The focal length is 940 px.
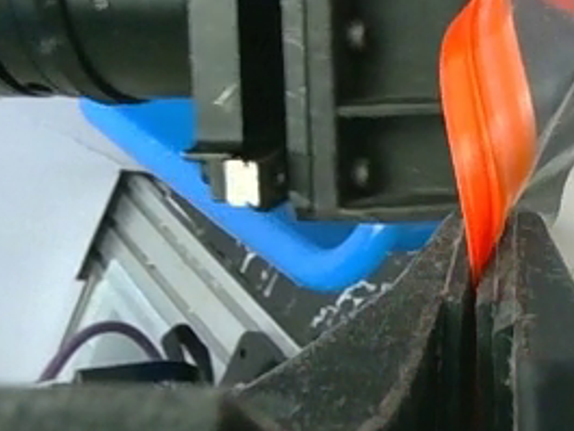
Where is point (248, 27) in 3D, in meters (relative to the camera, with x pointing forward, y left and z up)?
(0.190, 0.007, 0.037)

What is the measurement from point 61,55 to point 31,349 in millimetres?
641

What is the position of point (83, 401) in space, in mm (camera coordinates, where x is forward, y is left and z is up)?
(37, 7, -6)

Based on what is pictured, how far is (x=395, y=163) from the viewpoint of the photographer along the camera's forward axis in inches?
7.78

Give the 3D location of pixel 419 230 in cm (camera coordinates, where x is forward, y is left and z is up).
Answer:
(39.7, -5.6, -0.7)

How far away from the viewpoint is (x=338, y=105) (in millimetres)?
190

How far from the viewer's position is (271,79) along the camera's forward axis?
0.645 feet

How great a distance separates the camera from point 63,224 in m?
0.791

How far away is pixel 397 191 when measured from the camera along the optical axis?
199 millimetres

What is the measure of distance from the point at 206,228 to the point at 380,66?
51.5 cm

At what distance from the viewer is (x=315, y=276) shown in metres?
0.393

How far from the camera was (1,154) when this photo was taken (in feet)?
2.434

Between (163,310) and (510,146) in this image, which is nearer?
(510,146)

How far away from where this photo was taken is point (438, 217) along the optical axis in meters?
0.203

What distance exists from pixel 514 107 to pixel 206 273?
0.572 meters

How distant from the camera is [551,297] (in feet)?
0.338

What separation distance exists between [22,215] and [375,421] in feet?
2.399

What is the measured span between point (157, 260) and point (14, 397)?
2.347 ft

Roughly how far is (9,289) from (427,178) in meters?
0.643
